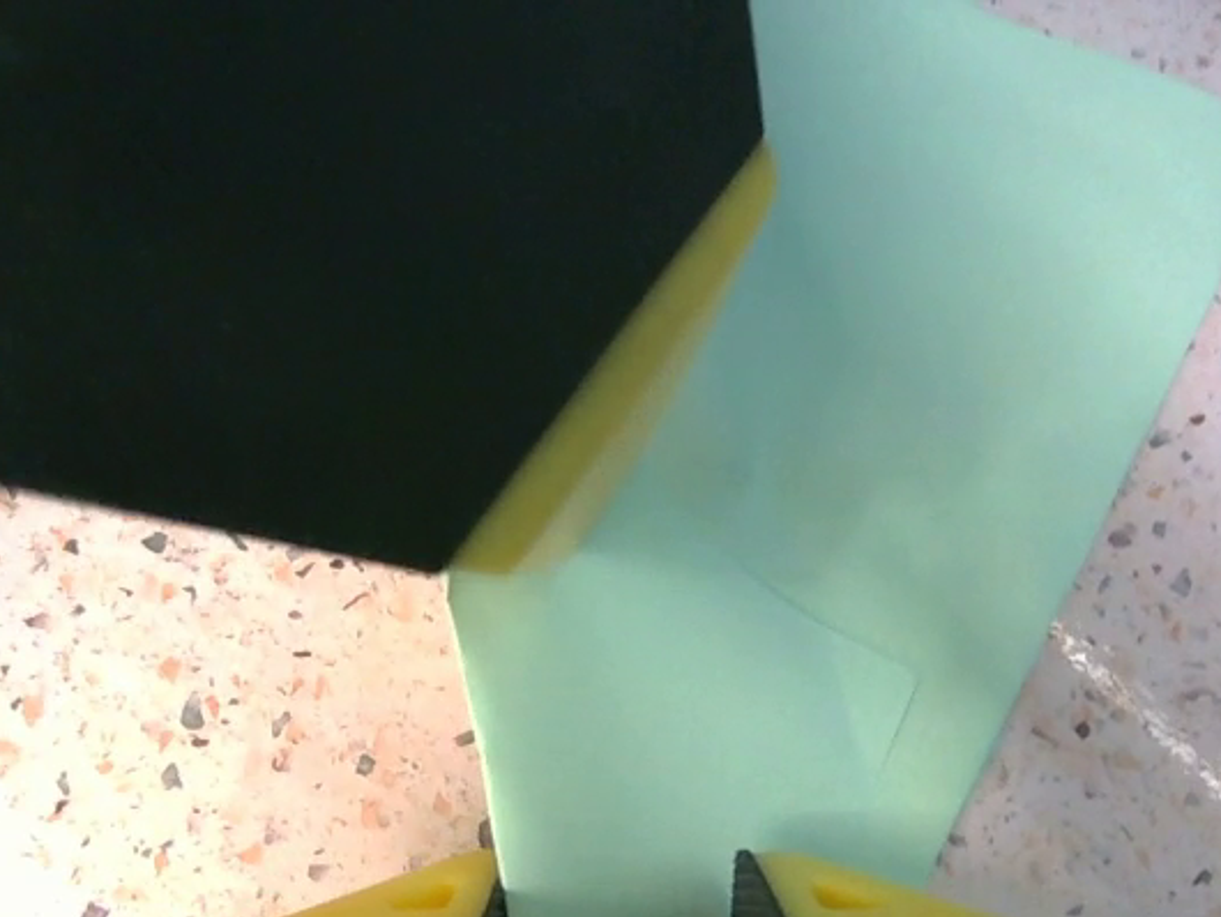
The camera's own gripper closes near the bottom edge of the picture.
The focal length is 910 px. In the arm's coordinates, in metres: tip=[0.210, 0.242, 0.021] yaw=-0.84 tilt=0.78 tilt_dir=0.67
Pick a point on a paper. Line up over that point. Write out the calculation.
Paper: pixel (892, 464)
Where the gripper would land: (626, 893)
Gap right in the image ≈ 0.037 m
Gap up in the image ≈ 0.054 m
Image right, in the arm's axes = (cos(yaw), sin(yaw)) = (cos(-0.84), sin(-0.84)) = (0.667, -0.745)
Image up, in the arm's axes = (-sin(yaw), cos(yaw)) = (0.745, 0.667)
Move = gap right × image right + gap up × image up = 0.037 × (0.667, -0.745) + 0.054 × (0.745, 0.667) = (0.065, 0.008) m
Goal = tip + move = (0.210, 0.242) + (0.065, 0.008) = (0.275, 0.250) m
Length of the move = √(0.065² + 0.008²) = 0.065 m
Lined up to begin with (within 0.02 m)? 0.065 ≥ 0.02, so no
